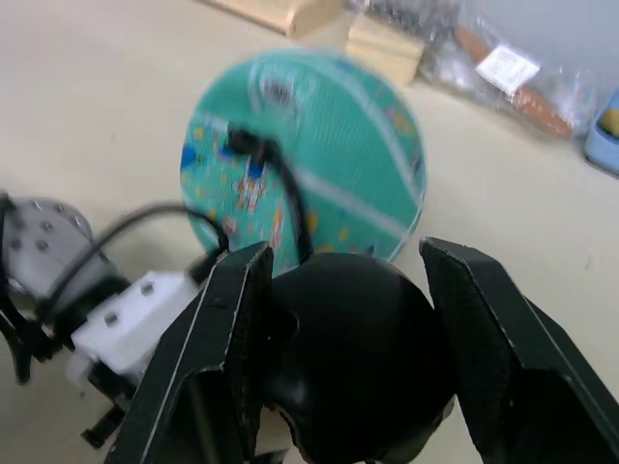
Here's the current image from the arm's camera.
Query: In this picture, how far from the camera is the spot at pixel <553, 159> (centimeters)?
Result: 45.3 cm
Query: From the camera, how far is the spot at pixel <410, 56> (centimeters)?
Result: 50.2 cm
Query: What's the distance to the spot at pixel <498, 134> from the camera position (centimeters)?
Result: 47.2 cm
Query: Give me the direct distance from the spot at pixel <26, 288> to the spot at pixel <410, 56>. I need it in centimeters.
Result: 49.2 cm
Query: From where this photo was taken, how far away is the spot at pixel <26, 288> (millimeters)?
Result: 199 mm
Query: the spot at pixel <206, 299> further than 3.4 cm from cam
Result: Yep
